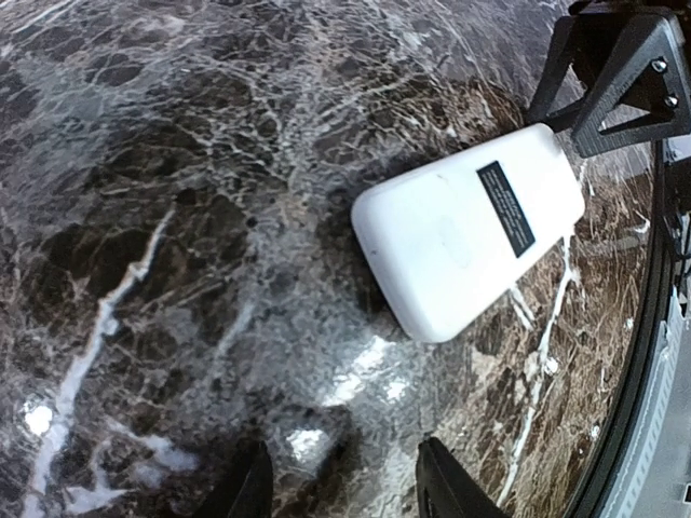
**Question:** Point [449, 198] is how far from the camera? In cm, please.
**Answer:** roughly 11.9 centimetres

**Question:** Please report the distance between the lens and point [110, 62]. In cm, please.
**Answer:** roughly 9.5 centimetres

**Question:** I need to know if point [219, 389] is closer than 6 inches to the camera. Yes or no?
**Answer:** yes

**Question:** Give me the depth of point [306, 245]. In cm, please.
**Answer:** roughly 11.4 centimetres

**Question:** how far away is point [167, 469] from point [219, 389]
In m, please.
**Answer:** roughly 0.029 metres

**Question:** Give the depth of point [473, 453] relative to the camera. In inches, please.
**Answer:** roughly 5.0 inches

